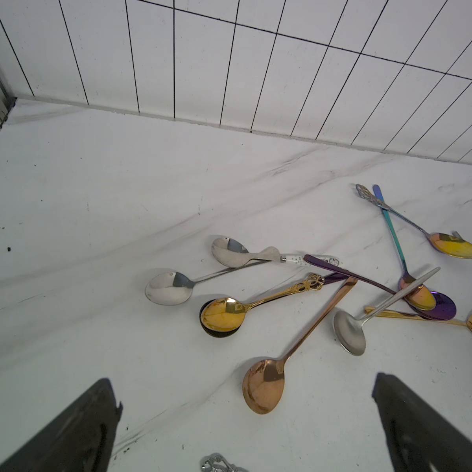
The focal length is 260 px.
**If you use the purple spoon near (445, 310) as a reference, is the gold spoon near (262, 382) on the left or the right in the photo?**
left

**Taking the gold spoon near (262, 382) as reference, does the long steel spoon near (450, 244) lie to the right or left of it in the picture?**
right

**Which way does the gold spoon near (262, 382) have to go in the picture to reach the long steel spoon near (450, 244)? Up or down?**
up

